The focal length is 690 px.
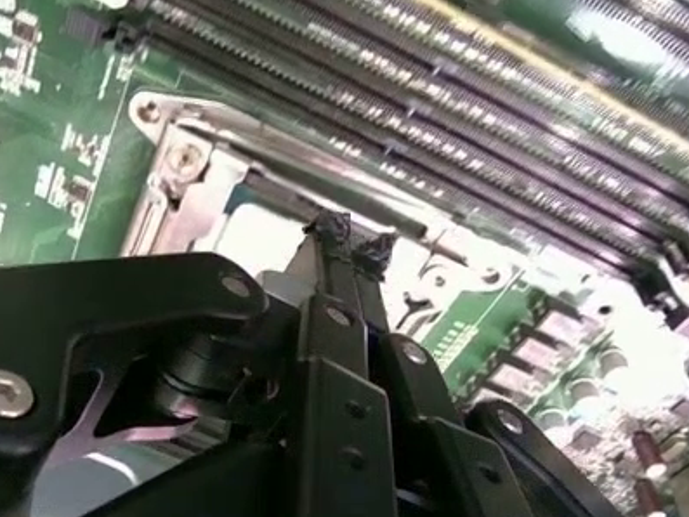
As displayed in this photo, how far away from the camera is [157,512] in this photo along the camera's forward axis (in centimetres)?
6.8

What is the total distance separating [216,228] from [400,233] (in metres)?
0.046

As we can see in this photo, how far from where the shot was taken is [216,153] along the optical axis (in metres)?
0.161

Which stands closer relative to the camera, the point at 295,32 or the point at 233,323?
the point at 233,323

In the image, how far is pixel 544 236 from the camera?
171 mm

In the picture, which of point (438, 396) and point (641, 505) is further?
point (641, 505)

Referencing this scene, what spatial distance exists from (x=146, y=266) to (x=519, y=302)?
0.371ft

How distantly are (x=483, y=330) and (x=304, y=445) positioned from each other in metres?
0.120

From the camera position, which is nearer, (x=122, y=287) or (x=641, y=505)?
(x=122, y=287)

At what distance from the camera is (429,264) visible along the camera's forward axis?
176mm

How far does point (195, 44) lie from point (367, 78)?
1.49 inches

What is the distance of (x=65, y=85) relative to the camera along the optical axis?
0.161 m

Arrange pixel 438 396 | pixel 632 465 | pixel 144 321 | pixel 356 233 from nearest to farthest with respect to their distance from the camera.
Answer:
pixel 144 321
pixel 438 396
pixel 356 233
pixel 632 465

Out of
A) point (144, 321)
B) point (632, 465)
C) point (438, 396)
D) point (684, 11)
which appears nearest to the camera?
point (144, 321)

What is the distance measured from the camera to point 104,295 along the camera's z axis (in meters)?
0.092

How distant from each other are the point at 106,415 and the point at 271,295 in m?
0.037

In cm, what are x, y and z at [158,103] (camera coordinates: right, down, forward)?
(-4.3, -3.6, 16.0)

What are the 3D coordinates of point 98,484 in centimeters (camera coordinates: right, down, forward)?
(-8.0, 7.4, 21.3)

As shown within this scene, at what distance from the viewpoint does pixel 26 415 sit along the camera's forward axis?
0.068m

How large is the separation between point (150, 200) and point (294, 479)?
0.111 m

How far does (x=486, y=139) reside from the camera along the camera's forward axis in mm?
159

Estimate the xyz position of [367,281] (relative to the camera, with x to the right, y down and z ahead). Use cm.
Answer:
(0.5, 0.5, 14.9)

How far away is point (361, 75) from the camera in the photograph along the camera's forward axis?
0.153m
